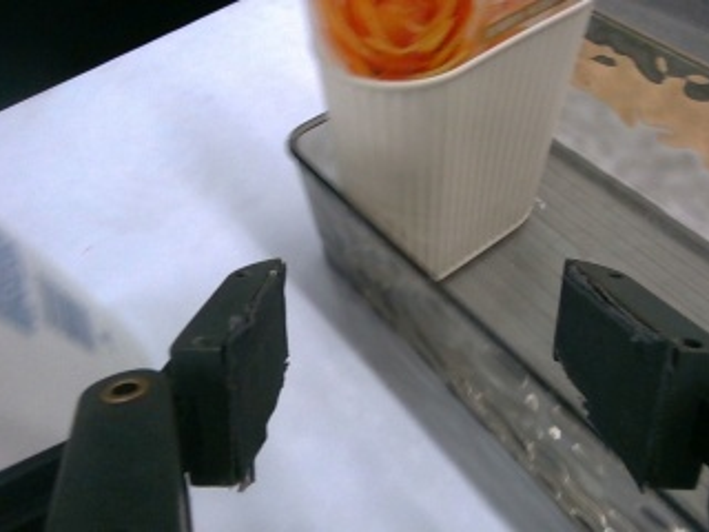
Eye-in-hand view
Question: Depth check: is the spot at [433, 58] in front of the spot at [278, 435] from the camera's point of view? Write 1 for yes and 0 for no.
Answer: 1

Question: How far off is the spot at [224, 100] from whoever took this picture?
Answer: 32.0 cm.

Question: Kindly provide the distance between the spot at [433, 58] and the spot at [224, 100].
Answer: 22.7 cm.

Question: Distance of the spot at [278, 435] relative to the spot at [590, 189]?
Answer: 19.9 cm.

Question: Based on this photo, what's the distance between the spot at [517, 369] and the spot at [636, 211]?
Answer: 16.0 cm.

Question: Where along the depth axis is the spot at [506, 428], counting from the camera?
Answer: 16.9 cm.

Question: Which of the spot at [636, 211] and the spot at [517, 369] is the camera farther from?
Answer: The spot at [636, 211].

